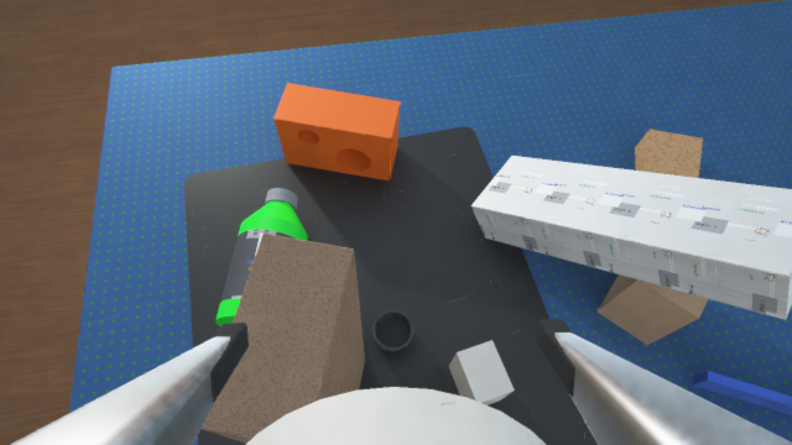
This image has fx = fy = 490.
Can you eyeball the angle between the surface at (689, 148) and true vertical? Approximately 70 deg
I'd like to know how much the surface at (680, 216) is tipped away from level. Approximately 33 deg
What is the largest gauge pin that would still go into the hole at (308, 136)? Approximately 0.022m
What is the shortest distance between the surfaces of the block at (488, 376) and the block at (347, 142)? Approximately 0.204m
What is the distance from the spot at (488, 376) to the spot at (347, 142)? Approximately 0.254m
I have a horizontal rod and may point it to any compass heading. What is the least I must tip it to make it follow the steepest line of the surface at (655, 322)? Approximately 90 deg
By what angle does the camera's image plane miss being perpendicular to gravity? Approximately 28 deg
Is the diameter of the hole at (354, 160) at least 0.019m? Yes
